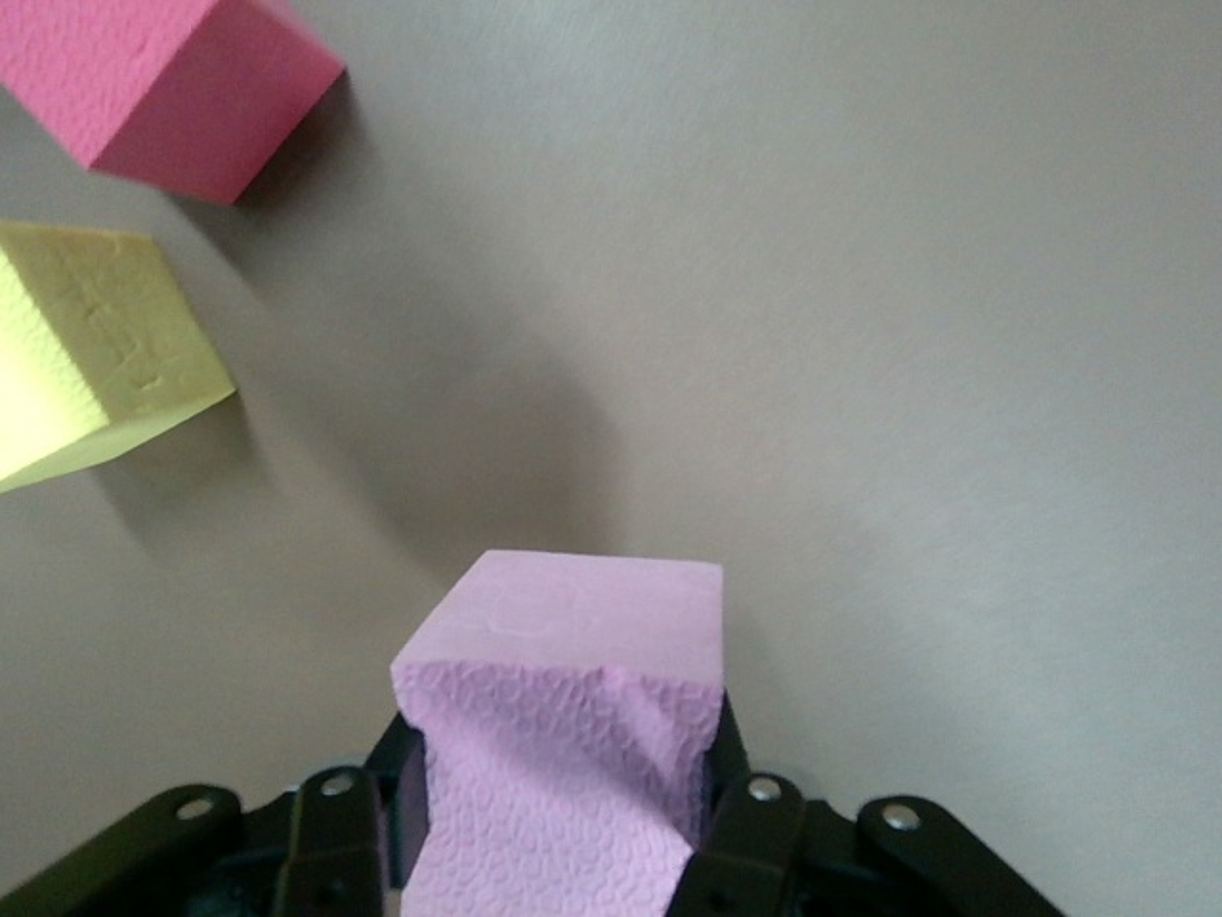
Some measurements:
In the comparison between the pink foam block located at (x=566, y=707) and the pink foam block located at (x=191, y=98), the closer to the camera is the pink foam block located at (x=566, y=707).
